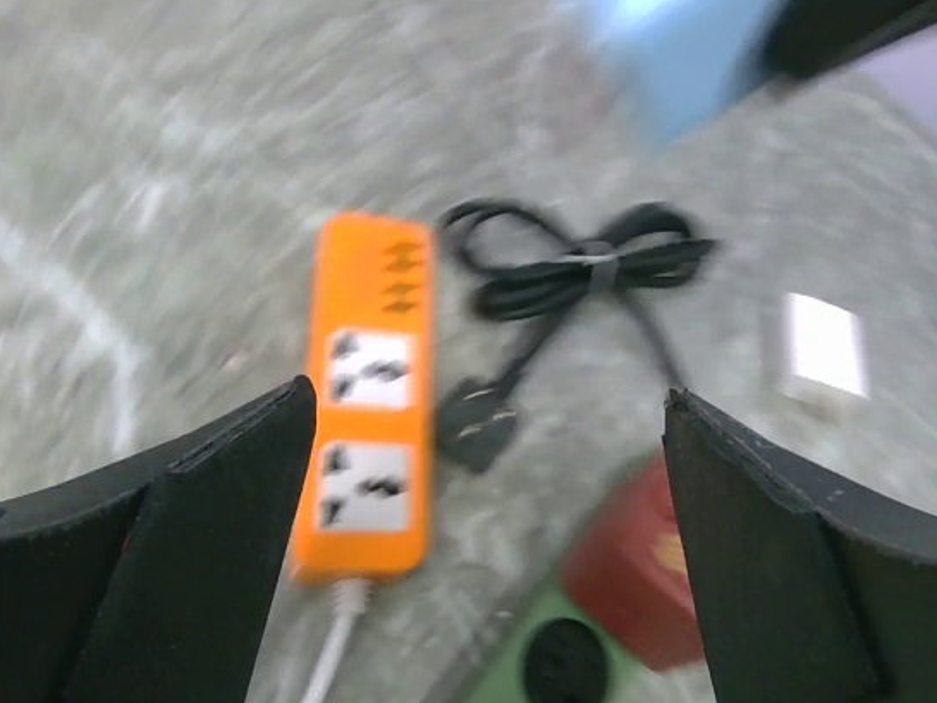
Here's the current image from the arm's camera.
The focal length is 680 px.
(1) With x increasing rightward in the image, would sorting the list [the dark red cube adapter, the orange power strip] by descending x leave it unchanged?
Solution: yes
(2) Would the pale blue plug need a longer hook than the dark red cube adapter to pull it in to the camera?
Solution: no
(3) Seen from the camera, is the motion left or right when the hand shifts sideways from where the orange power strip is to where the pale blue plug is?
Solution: right
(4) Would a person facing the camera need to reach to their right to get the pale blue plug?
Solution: no
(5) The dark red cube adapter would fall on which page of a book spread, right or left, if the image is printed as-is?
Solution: right
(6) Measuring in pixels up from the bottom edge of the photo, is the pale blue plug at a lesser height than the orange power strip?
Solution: no
